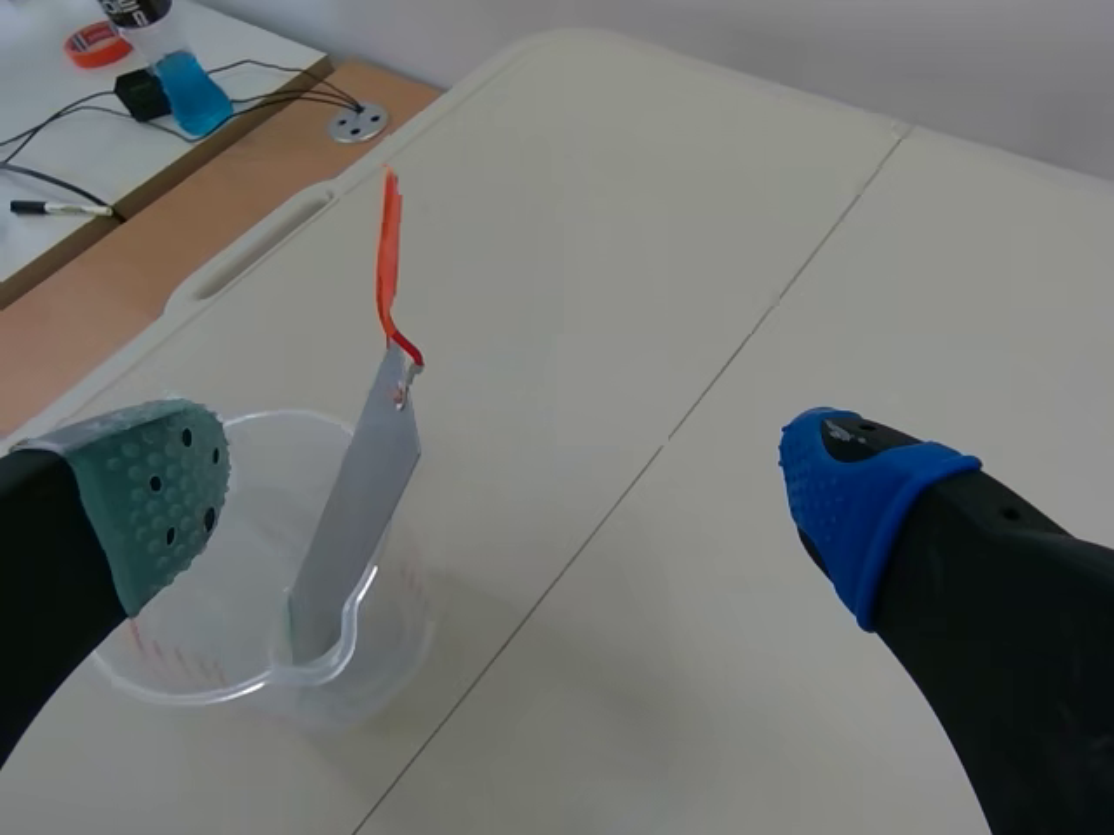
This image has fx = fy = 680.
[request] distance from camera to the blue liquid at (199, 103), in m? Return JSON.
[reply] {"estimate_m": 0.835}
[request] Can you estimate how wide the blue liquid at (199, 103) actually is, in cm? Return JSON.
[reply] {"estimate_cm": 6.0}
